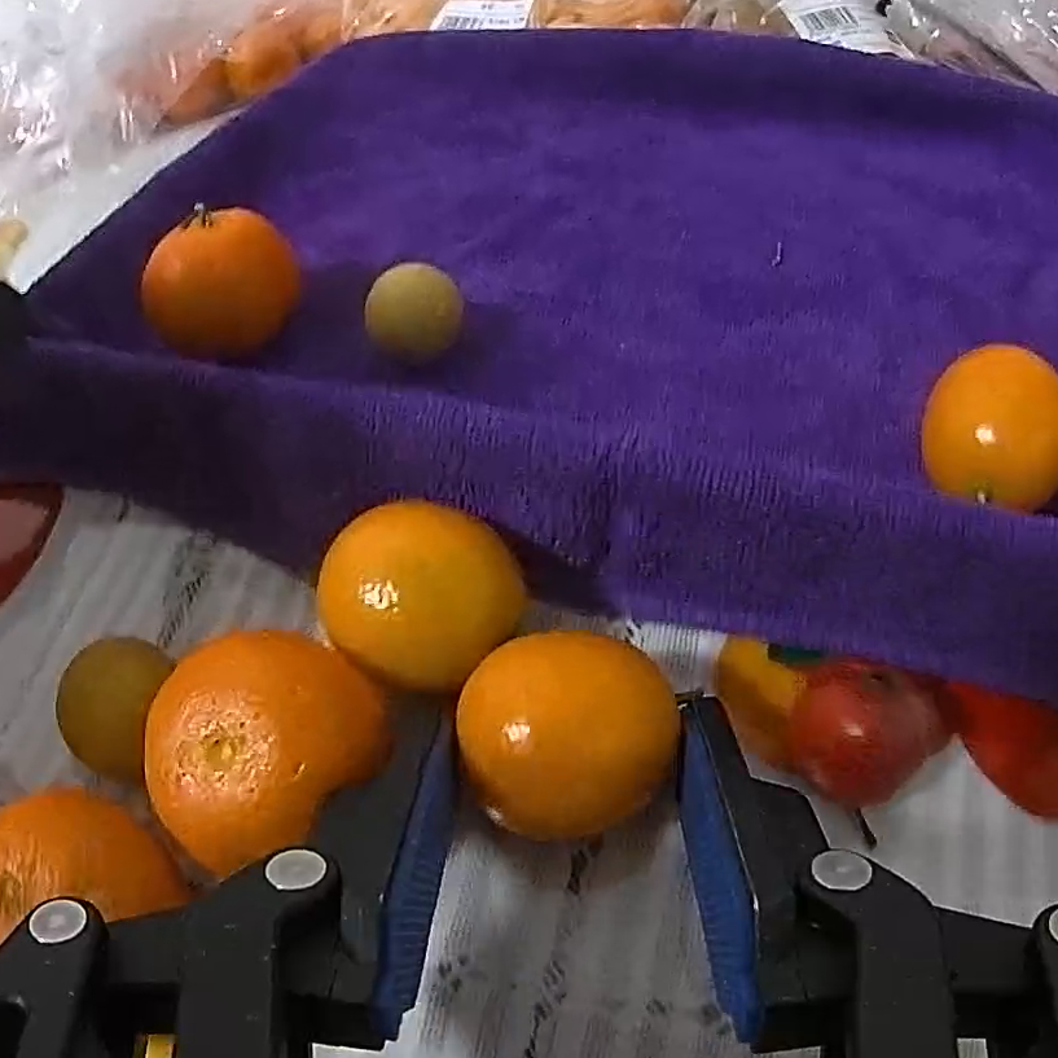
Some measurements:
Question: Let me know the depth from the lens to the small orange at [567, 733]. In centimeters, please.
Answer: 10.4 cm

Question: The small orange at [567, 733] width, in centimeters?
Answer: 3.1 cm

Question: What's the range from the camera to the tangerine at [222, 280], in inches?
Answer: 7.1 in

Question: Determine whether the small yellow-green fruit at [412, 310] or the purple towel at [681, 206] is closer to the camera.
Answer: the small yellow-green fruit

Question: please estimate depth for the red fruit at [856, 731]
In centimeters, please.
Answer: 12.1 cm

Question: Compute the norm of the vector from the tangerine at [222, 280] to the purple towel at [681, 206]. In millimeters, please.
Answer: 134 mm

